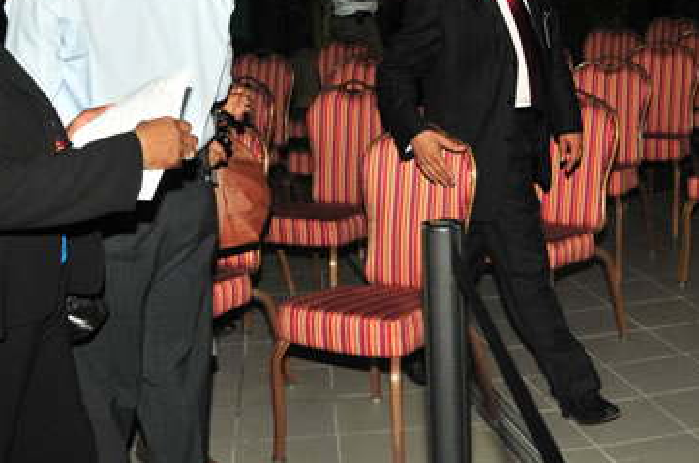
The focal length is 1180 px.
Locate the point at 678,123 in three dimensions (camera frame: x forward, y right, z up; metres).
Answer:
(6.05, 1.73, 0.57)

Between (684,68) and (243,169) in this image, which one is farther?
(684,68)

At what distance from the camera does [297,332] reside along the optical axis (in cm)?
363

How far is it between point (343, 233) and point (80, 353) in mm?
2097

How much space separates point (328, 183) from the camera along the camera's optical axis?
201 inches

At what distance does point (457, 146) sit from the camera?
342 centimetres

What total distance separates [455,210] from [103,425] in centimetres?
123

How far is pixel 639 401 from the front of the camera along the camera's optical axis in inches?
158

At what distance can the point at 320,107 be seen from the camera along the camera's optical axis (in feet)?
16.1

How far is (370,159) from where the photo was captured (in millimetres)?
3728

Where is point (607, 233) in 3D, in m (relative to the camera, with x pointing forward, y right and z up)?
(6.36, 1.41, -0.01)

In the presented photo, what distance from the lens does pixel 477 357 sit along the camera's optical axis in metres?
3.98

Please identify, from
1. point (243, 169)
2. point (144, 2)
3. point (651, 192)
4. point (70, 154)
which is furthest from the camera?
point (651, 192)

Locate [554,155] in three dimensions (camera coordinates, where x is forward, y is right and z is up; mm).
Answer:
(4452, 784, 287)

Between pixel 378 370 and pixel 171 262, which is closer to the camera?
pixel 171 262

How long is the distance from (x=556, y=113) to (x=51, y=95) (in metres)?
1.66

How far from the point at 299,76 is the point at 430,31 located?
6834 mm

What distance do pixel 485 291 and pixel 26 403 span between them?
3570mm

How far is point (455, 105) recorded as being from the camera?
3568mm

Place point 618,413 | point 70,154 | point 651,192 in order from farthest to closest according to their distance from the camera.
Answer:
point 651,192 → point 618,413 → point 70,154

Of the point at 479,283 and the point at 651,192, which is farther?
the point at 651,192

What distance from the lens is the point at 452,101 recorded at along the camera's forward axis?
357cm

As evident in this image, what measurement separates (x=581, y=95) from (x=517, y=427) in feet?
4.73
